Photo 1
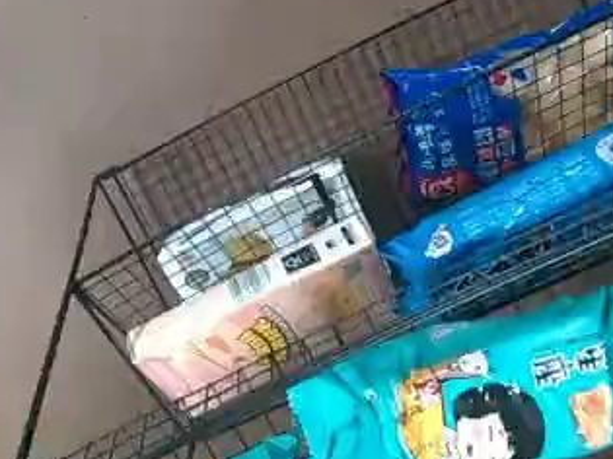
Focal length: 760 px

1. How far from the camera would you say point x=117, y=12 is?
23.2 inches.
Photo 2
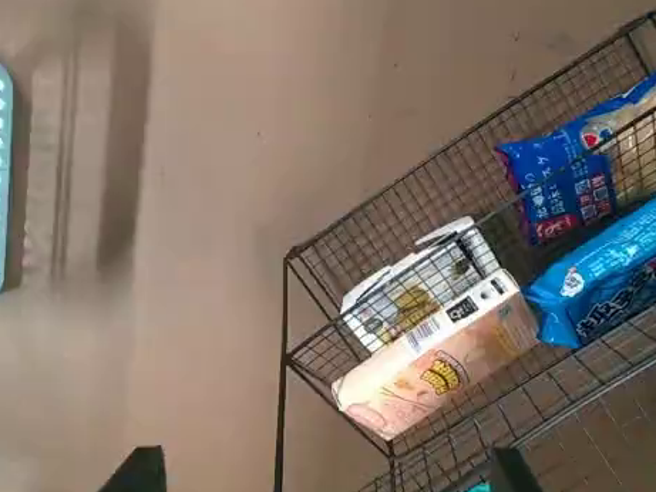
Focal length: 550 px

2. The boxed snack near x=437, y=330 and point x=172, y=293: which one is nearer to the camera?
The boxed snack near x=437, y=330.
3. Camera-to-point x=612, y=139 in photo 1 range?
17.1 inches.
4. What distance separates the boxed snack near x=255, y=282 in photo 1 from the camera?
17.0 inches.
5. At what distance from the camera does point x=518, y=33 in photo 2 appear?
21.0 inches.
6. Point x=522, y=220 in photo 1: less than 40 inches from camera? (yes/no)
Yes.
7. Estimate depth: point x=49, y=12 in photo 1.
23.1 inches.
